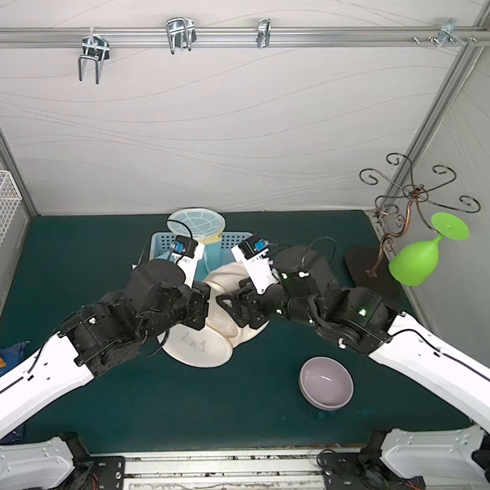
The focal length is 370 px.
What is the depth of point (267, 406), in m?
0.843
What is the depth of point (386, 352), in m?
0.458
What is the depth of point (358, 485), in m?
0.739
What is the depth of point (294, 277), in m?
0.512
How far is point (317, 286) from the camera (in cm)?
49.9
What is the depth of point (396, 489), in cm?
73.5
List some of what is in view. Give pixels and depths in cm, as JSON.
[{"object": "green plastic wine glass", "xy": [415, 262], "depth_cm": 81.5}]
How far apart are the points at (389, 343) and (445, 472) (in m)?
0.263
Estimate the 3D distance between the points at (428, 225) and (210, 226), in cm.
55.1
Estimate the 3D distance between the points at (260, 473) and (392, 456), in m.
0.270
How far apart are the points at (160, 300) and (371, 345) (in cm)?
27.4
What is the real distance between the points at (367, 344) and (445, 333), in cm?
69.1
